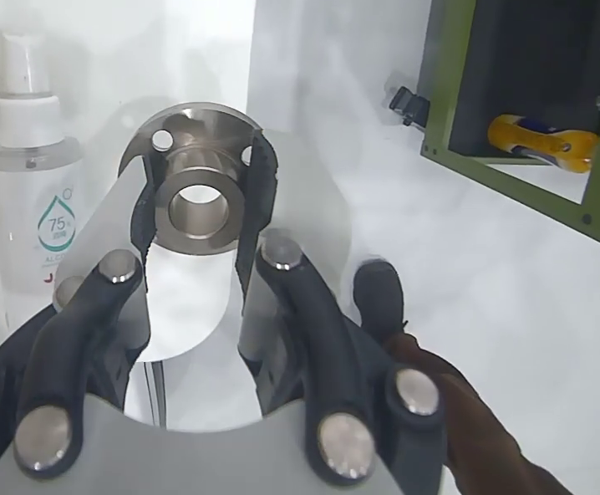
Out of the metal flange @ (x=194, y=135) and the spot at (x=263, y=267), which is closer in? The spot at (x=263, y=267)
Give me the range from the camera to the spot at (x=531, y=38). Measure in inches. 28.5in
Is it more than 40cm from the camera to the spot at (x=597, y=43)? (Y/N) Y
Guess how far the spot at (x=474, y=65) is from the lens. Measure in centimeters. 70.9cm
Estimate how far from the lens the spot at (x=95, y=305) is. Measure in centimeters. 7.4cm
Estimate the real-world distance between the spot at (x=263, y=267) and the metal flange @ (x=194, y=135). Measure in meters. 0.061m
